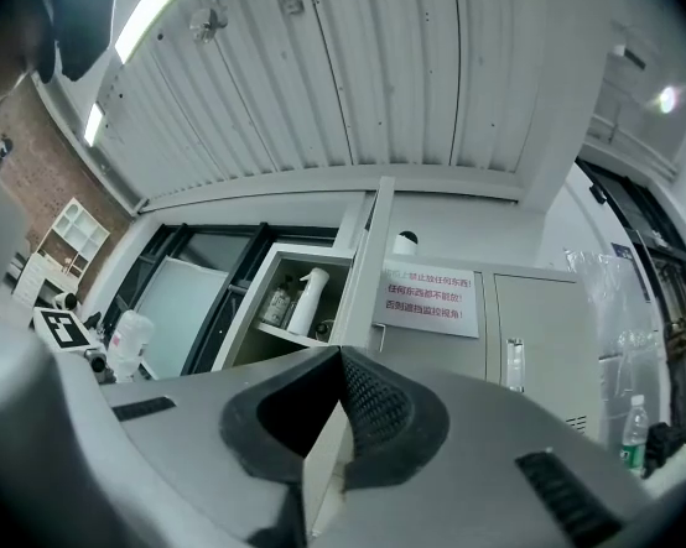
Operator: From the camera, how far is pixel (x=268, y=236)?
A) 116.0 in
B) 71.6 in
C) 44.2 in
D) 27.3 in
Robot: B) 71.6 in
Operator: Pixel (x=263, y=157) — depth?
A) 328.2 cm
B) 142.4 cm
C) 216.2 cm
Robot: B) 142.4 cm
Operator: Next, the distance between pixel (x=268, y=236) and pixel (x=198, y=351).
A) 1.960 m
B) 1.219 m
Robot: B) 1.219 m
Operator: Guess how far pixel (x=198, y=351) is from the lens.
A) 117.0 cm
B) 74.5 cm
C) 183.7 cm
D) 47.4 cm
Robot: A) 117.0 cm
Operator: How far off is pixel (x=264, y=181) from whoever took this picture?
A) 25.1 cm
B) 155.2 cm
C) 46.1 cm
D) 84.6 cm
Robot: B) 155.2 cm
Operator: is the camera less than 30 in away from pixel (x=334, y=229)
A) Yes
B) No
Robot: B) No
